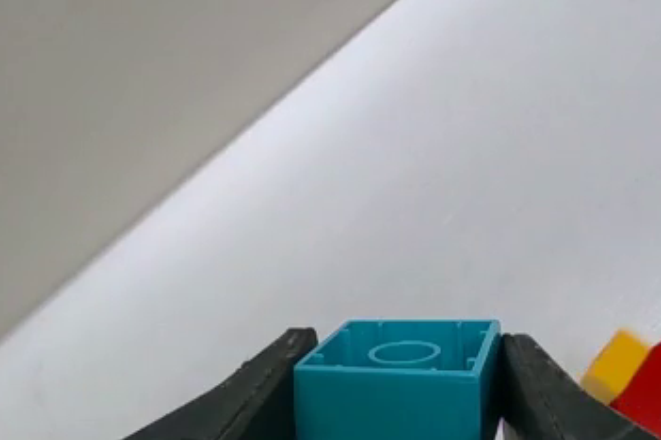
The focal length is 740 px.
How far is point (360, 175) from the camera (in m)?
0.561
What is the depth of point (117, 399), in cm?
51.3
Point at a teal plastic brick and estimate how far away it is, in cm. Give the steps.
Pixel: (394, 395)
Edge pixels: (296, 408), (490, 408)
Apparent size = 490 - 296 = 194 px
Real size ~ 3.1 cm
Depth = focal length * real size / apparent size = 740 * 3.1 / 194 = 11.8 cm
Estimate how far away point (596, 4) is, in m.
0.592
